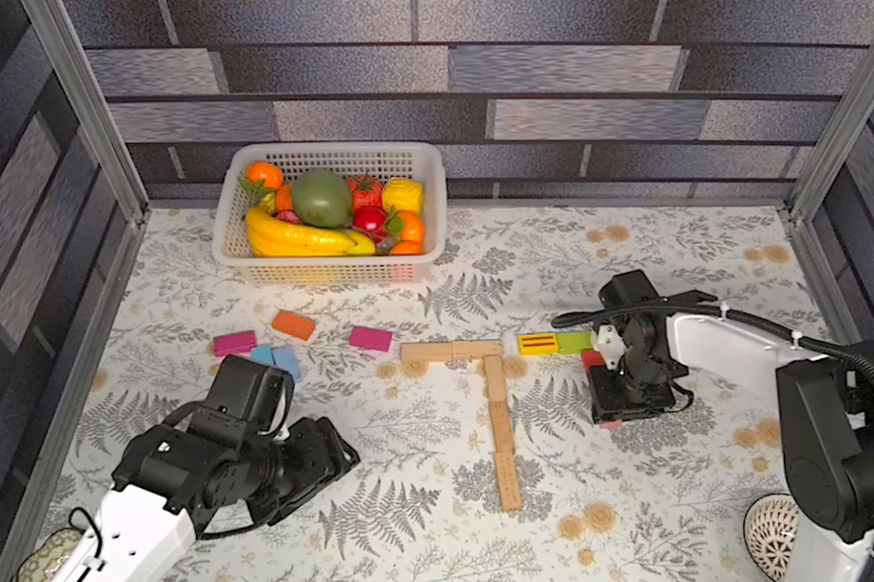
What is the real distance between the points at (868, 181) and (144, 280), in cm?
116.9
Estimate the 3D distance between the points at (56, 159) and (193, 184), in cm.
25.3
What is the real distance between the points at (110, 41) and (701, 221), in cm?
99.2
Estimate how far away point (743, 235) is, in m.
1.198
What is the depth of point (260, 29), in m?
1.019
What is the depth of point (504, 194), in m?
1.270
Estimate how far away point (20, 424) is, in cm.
94.2
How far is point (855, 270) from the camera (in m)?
1.139
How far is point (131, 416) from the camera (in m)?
0.977
